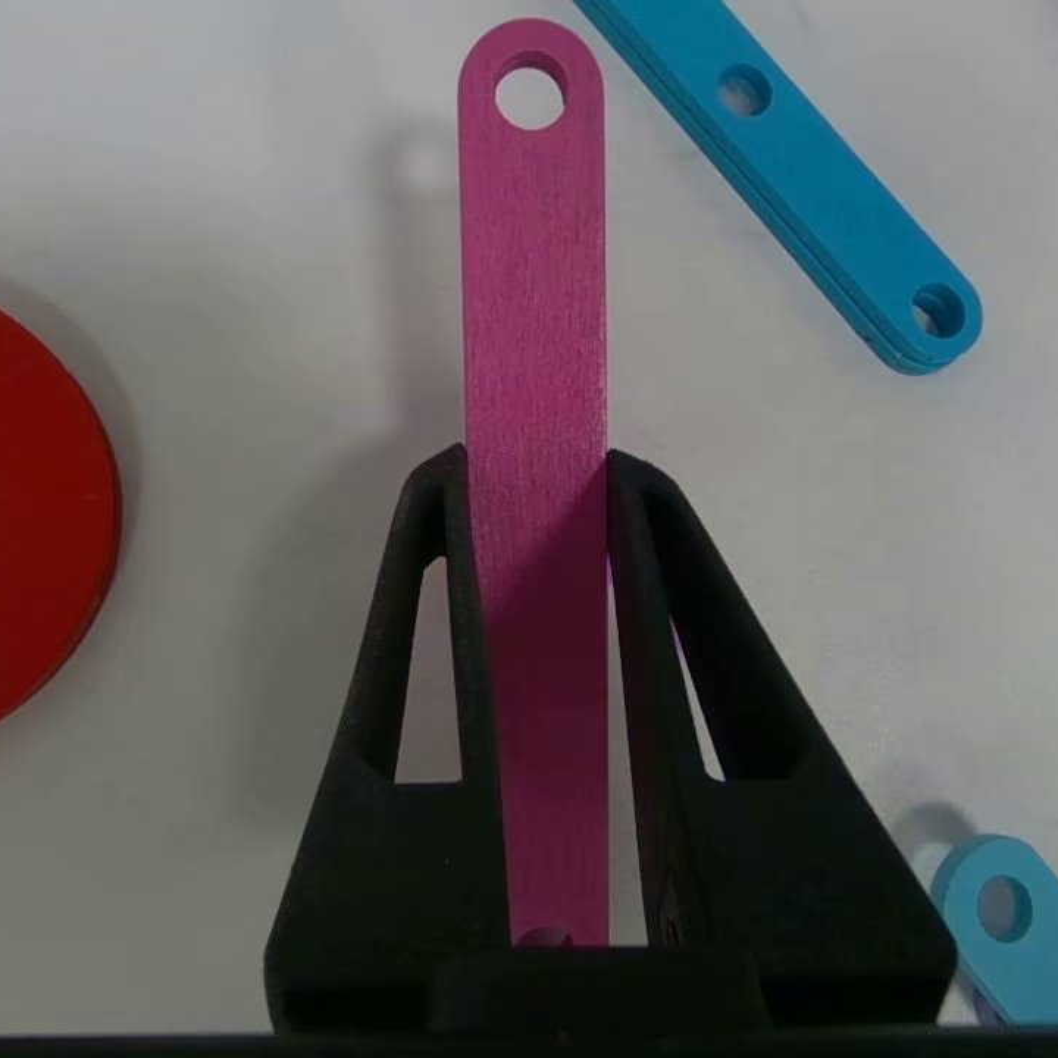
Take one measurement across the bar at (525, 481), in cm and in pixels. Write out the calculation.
True size ≈ 1.7 cm
Edges: (467, 482), (604, 480)
Size in the image = √((604 - 467)² + (482 - 480)²) = 137 px
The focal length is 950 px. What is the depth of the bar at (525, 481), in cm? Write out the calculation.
Distance = focal length · true size / size in the image = 950 · 1.7 / 137 = 11.8 cm
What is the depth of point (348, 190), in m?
0.156
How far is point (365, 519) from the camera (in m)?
0.145
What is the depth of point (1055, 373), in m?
0.173
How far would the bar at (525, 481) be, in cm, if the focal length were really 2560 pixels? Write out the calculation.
Distance = focal length · true size / size in the image = 2560 · 1.7 / 137 = 31.8 cm
